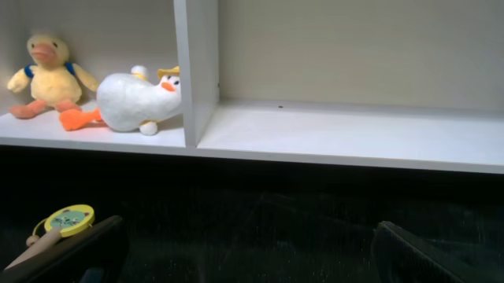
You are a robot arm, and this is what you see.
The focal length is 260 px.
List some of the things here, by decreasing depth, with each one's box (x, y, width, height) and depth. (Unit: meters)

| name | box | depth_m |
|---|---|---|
| yellow duck plush toy | [7, 35, 91, 84] | 0.376 |
| white duck plush toy | [60, 66, 121, 69] | 0.310 |
| yellow rattle drum | [27, 204, 67, 42] | 0.298 |

